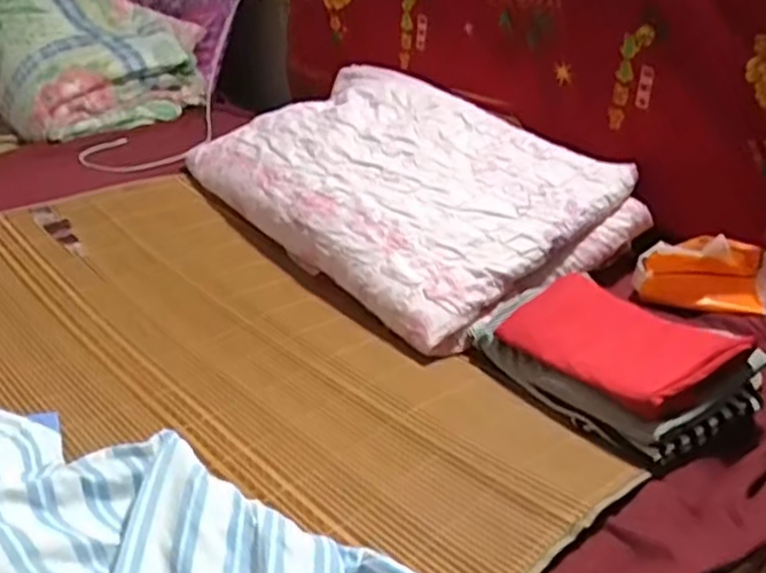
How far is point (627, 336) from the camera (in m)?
0.79
